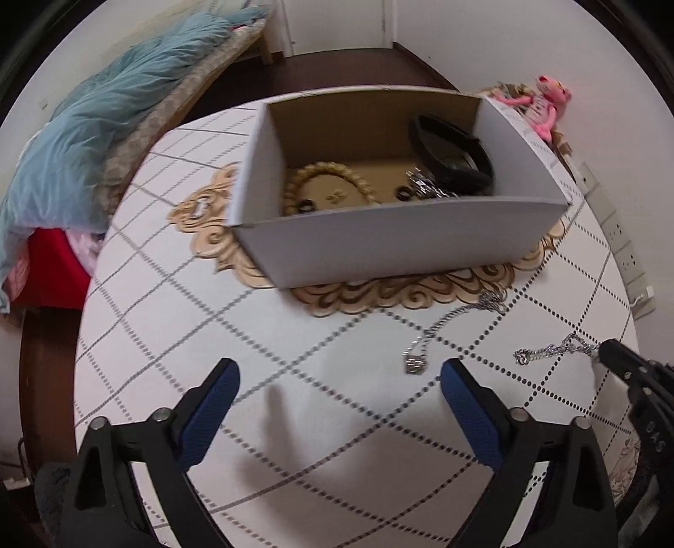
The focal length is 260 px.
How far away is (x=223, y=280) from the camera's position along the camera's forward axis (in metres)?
0.170

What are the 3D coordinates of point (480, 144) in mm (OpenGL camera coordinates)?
(110, 110, -158)

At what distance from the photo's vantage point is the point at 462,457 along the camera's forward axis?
0.113 m

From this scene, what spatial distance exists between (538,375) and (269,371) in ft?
0.568

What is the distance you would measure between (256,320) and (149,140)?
53.5 cm

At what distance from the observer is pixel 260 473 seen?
0.117 m

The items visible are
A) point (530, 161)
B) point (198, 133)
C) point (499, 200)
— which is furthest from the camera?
point (198, 133)

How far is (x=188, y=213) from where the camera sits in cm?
20.2

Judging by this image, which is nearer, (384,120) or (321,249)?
(321,249)

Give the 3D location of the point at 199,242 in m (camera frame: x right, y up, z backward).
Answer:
(-0.113, 0.035, -0.186)

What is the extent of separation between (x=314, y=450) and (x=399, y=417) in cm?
5.1

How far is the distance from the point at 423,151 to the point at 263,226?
134 mm

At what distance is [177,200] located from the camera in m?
0.212

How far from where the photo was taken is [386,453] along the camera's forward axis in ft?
0.391

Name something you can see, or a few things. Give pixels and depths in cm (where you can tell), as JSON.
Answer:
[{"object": "silver pendant necklace", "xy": [415, 364]}, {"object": "open white cardboard box", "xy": [400, 240], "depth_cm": 12.1}]

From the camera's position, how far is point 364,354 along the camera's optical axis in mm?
143

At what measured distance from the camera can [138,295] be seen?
0.171 m
